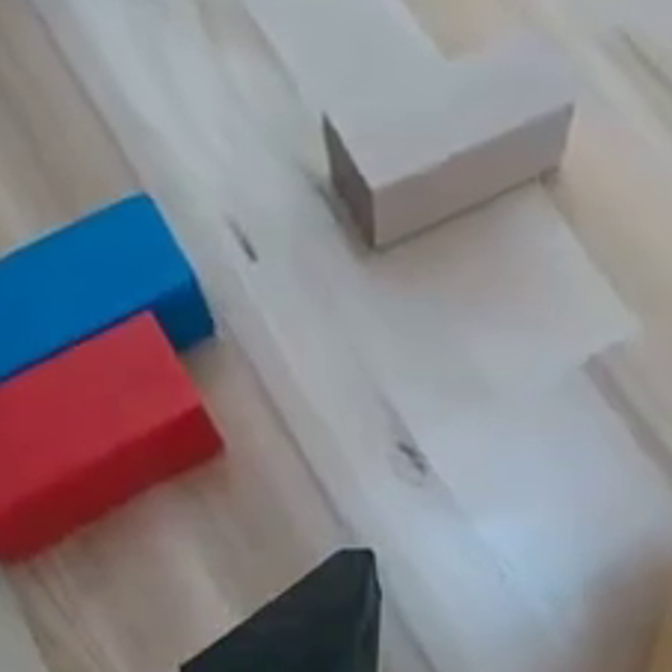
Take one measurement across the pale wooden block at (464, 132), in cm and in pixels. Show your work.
Real span ≈ 6.8 cm
Endpoints: (333, 189), (570, 87)
Span in the image = √((570 − 333)² + (189 − 87)²) = 258 px
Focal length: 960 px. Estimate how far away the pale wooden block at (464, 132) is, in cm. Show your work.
Distance = focal length × real span / span in the image = 960 × 6.8 / 258 = 25.3 cm
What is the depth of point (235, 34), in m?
0.288
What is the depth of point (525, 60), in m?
0.254
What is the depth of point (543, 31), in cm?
29.4
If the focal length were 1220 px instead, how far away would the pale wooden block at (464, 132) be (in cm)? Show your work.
Distance = focal length × real span / span in the image = 1220 × 6.8 / 258 = 32.2 cm
